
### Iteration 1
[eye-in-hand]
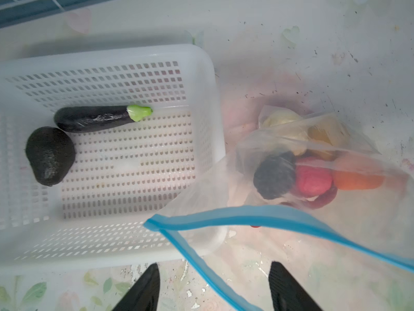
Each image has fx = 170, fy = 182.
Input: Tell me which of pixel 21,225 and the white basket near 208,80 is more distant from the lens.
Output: pixel 21,225

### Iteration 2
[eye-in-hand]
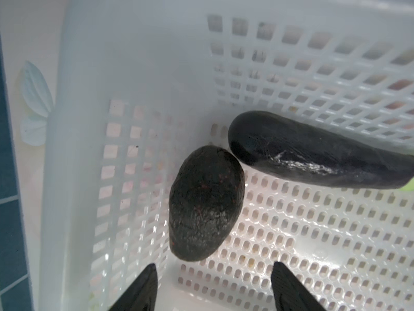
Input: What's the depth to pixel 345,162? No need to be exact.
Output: 113 millimetres
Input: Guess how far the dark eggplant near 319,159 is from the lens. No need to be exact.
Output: 115 millimetres
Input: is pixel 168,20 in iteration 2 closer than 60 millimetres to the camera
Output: nope
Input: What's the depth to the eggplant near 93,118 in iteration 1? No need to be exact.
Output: 311 millimetres
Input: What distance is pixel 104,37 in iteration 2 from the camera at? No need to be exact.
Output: 73 millimetres
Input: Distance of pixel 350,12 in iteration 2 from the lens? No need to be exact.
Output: 58 millimetres
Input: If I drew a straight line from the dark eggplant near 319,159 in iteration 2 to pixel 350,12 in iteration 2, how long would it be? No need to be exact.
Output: 79 millimetres
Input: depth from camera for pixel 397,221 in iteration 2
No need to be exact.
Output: 141 millimetres
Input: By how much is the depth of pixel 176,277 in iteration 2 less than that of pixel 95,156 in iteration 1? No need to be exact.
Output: 156 millimetres
